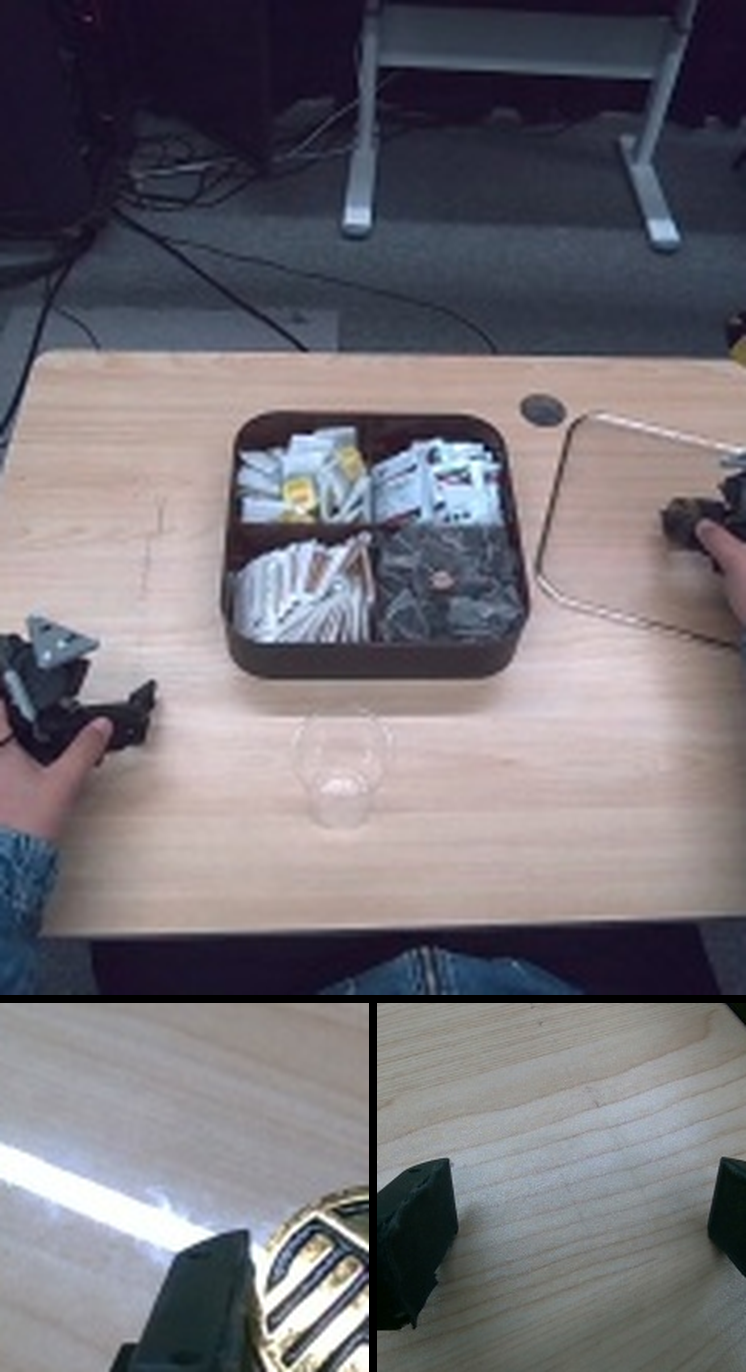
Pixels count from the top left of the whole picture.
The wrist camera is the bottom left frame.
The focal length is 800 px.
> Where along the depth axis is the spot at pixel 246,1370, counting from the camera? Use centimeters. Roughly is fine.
The spot at pixel 246,1370 sits about 8 cm away.
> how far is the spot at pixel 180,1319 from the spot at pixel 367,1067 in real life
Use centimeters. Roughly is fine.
It's about 9 cm.
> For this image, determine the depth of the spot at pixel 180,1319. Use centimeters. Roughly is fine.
Somewhere near 8 cm.
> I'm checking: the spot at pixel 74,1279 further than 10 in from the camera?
nope
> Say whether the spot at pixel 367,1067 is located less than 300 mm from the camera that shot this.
yep
